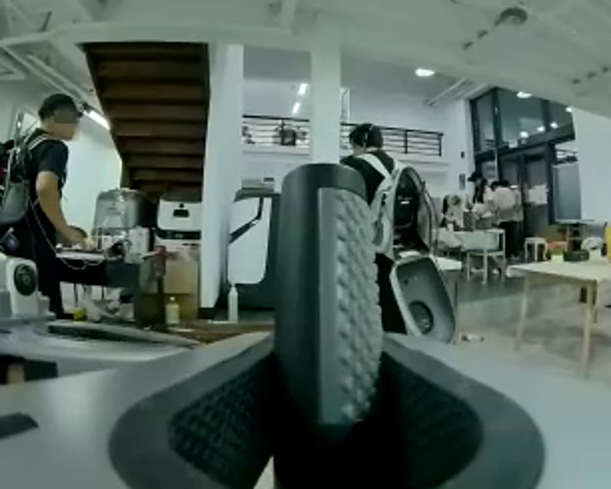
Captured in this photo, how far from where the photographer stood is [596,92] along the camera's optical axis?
2.525 metres

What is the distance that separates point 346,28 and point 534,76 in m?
2.381

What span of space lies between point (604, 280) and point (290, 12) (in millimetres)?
2944

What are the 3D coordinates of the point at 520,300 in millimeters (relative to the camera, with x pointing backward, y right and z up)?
(-2912, 2324, -707)

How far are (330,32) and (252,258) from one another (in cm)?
212.5

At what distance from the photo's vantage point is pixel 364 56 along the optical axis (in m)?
2.448

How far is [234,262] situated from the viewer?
2.739 metres

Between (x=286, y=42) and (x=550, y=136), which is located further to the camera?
(x=550, y=136)

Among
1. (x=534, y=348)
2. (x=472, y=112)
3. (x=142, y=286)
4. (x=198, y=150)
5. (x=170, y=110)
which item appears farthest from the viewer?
(x=472, y=112)

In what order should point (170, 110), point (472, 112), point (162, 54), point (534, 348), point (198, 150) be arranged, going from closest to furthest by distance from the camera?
point (534, 348), point (162, 54), point (170, 110), point (198, 150), point (472, 112)

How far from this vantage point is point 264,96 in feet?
15.395

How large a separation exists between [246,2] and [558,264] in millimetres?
3438

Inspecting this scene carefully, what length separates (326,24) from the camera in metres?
2.179

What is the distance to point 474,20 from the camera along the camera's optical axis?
198.1cm

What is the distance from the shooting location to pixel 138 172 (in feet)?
13.000

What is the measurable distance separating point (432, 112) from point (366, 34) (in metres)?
2.945

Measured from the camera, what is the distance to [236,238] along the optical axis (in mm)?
2738

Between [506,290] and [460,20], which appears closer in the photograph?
[460,20]

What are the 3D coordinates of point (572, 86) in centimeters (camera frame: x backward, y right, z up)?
(-265.0, 341.0, 185.4)

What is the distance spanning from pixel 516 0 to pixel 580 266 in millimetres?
2246

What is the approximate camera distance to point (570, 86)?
265.8 cm

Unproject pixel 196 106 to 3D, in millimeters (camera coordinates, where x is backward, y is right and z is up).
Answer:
(-3136, -1282, 1535)

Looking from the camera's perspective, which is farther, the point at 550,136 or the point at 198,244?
the point at 550,136
